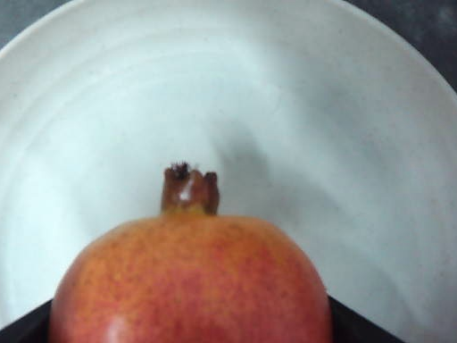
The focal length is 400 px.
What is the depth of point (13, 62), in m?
0.142
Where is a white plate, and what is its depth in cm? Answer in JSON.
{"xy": [29, 179], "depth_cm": 15.9}
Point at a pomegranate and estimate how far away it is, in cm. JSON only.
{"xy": [190, 330], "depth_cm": 8.2}
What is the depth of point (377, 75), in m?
0.145
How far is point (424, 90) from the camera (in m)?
0.142
